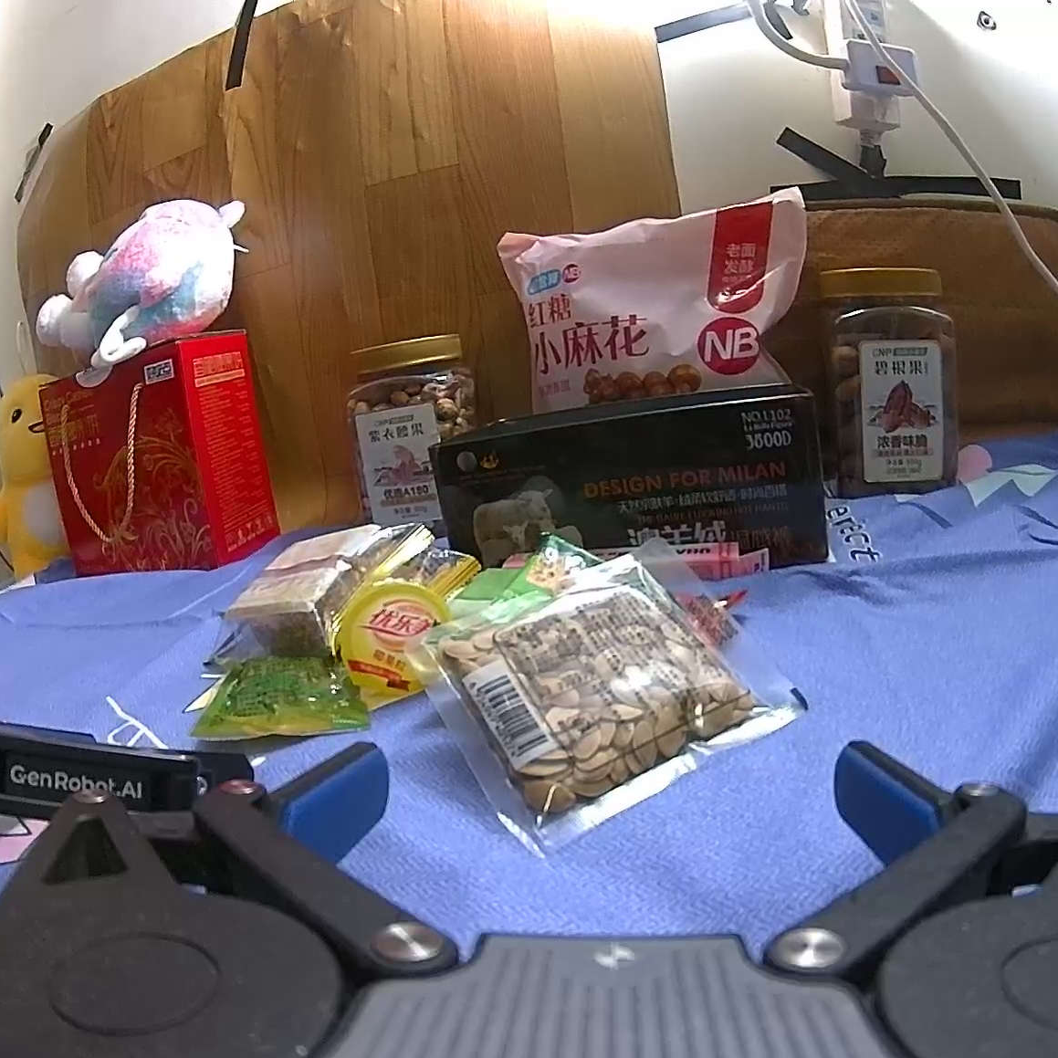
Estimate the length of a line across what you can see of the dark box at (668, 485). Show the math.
True span ≈ 19.7 cm
Endpoints: (443, 506), (820, 472)
Apparent span = √((820 − 443)² + (506 − 472)²) = 379 px
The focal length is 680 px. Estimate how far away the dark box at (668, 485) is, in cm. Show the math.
Distance = focal length × true span / apparent span = 680 × 19.7 / 379 = 35.3 cm
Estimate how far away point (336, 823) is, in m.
0.10
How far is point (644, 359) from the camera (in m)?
0.45
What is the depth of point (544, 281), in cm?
47.3
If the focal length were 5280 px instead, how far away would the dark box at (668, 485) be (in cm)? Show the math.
Distance = focal length × true span / apparent span = 5280 × 19.7 / 379 = 274.4 cm
